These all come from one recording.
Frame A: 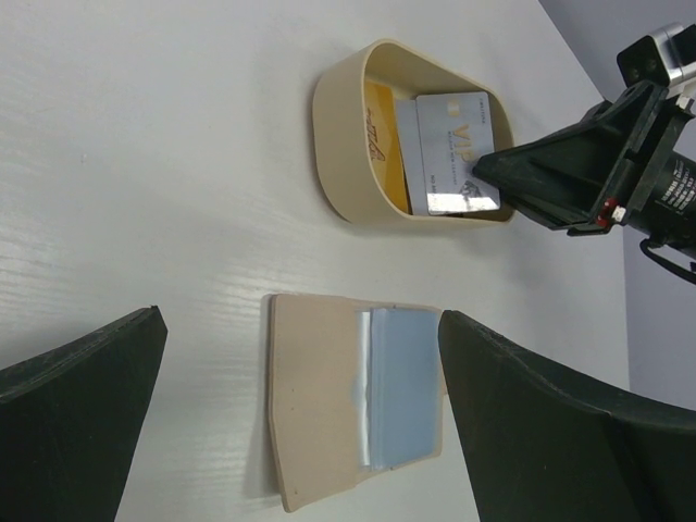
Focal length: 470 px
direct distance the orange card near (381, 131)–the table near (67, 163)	18.8 centimeters
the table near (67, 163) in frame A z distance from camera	17.0 centimeters
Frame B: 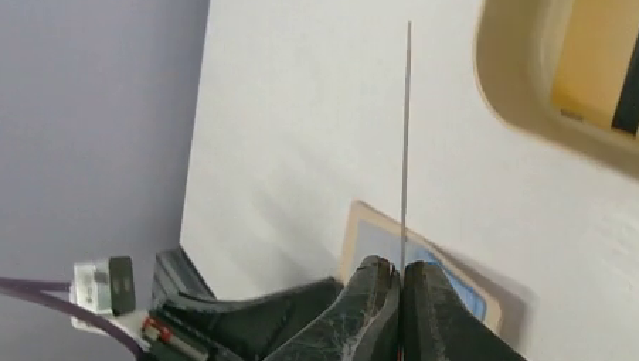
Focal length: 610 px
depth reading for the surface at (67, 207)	70.9 centimeters
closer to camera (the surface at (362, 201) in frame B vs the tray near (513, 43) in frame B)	The tray near (513, 43) in frame B
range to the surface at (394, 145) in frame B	39.0 centimeters
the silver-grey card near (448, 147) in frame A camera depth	33.5 centimeters
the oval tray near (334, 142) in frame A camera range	25.3 centimeters
